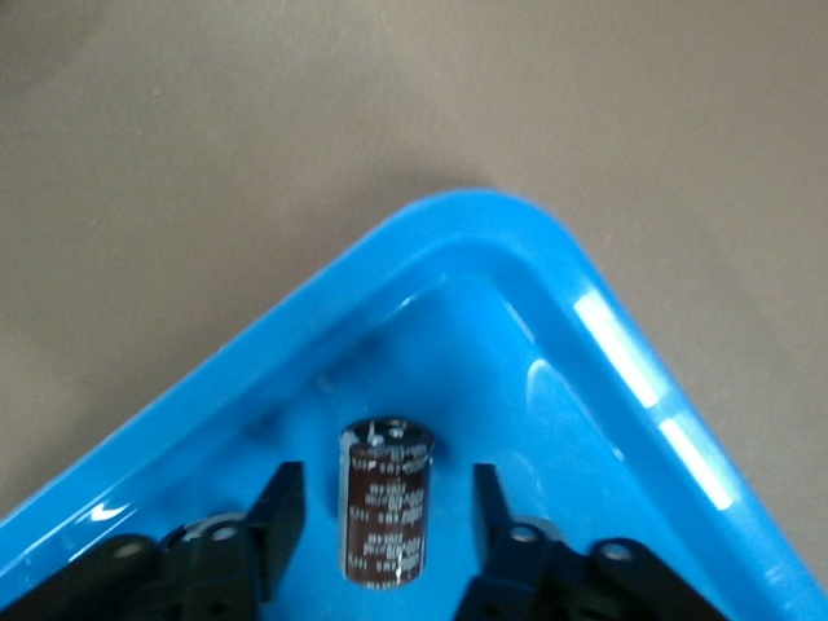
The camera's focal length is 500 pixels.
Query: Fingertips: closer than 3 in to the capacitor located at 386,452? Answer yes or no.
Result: yes
